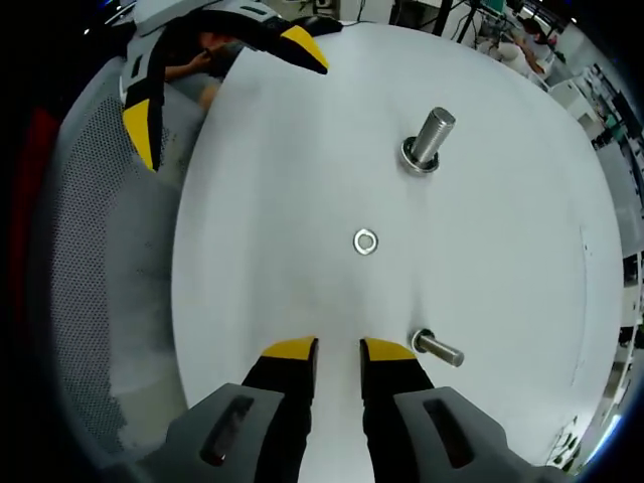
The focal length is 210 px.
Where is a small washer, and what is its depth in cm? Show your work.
Position in the image: (365, 240)
Edges: (356, 233), (374, 250)
Size in the image = sqrt((374 - 356)**2 + (250 - 233)**2) = 25 px
True size ~ 1.9 cm
Depth = focal length * true size / size in the image = 210 * 1.9 / 25 = 16.0 cm
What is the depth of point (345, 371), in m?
0.14
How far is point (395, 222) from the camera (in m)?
0.16
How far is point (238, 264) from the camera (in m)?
0.16
